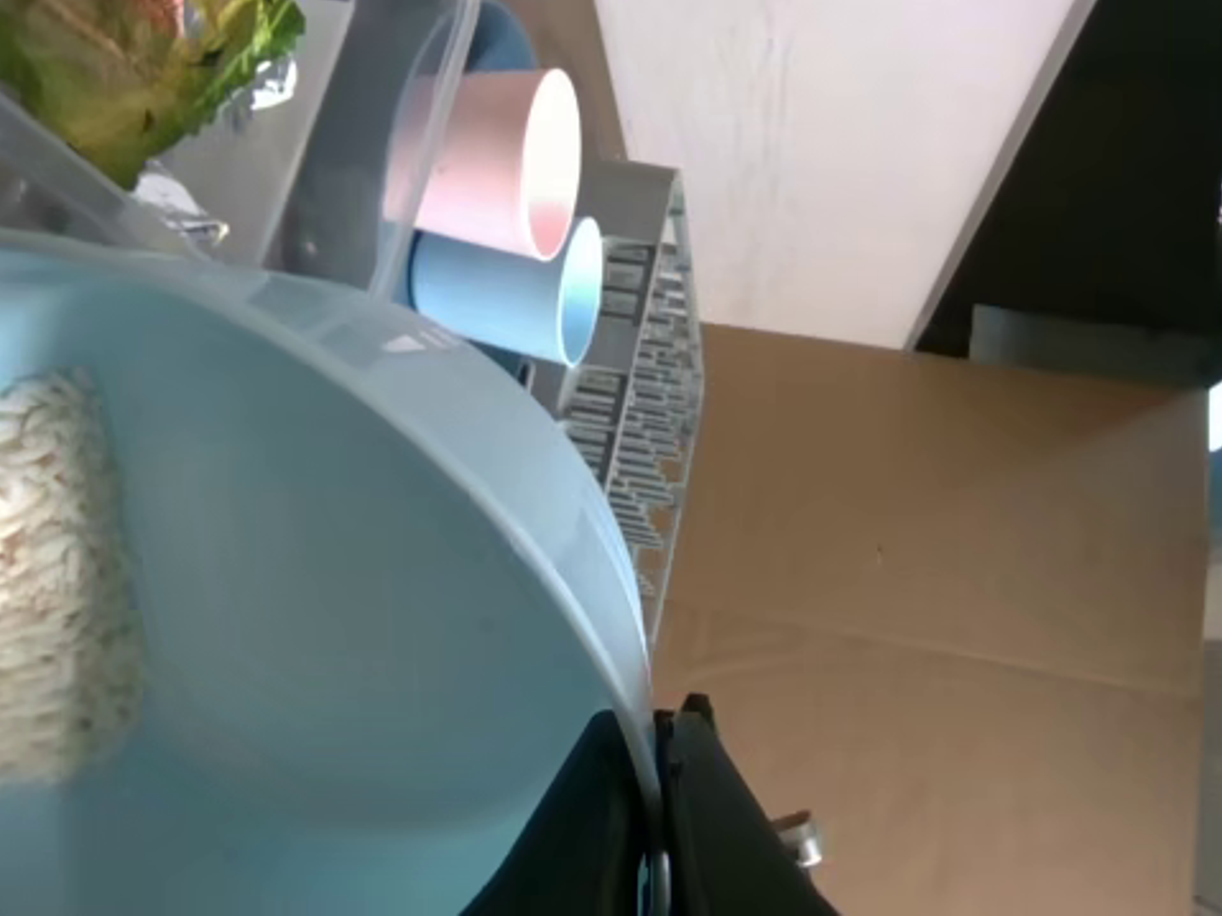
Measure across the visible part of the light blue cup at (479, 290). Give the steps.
Real span ≈ 10.2 cm
Edges: (412, 290), (600, 290)
Span in pixels = 600 − 412 = 188 px
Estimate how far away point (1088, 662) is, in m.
1.067
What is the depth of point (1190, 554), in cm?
108.3
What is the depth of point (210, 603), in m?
0.152
